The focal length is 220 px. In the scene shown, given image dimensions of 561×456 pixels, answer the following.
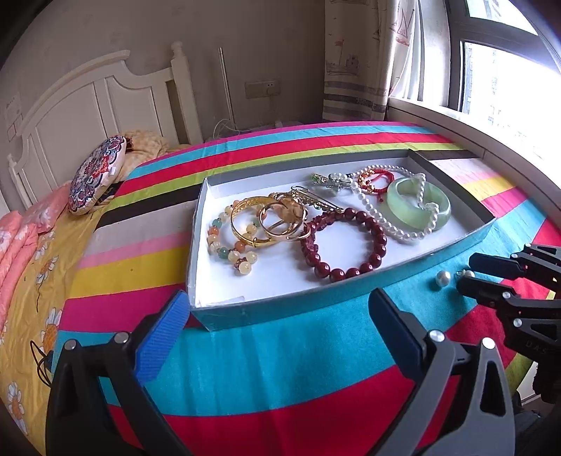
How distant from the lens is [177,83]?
0.759 m

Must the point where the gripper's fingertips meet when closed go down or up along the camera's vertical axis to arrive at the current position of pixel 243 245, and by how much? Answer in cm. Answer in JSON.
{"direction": "up", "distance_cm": 2.3}

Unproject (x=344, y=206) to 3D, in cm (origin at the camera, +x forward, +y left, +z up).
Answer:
(22.0, -6.9, 2.7)

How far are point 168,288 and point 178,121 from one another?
1.038 m

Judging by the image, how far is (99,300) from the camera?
0.500 ft

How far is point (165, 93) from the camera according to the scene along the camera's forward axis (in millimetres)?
780

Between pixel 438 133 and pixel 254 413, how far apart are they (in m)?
0.725

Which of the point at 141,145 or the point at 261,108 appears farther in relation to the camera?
the point at 261,108

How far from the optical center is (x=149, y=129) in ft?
2.843

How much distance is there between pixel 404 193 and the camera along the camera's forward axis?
219 mm

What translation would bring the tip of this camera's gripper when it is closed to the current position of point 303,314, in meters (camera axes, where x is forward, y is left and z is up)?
(0.009, -0.016, -0.022)

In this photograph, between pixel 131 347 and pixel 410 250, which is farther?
pixel 410 250

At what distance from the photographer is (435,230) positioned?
17.9 centimetres

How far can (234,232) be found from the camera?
0.188 m

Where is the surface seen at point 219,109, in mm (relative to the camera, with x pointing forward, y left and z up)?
(928, 300, 608)

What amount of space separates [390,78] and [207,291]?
0.803 metres

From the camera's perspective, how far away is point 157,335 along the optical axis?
73 millimetres

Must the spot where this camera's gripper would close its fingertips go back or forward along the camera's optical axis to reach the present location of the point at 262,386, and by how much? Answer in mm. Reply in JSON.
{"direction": "back", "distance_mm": 26}

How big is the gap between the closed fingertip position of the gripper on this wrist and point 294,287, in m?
0.027

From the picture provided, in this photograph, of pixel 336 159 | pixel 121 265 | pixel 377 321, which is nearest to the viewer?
pixel 377 321

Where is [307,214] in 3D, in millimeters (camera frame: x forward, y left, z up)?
(214, -27, 17)

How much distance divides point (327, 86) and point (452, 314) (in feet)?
3.164

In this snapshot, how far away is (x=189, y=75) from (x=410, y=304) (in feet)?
3.722

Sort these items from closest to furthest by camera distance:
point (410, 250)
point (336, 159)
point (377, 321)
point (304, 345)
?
point (377, 321)
point (304, 345)
point (410, 250)
point (336, 159)

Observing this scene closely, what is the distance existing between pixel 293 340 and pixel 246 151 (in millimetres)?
336

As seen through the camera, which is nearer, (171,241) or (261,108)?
(171,241)

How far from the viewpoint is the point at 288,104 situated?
101.3 cm
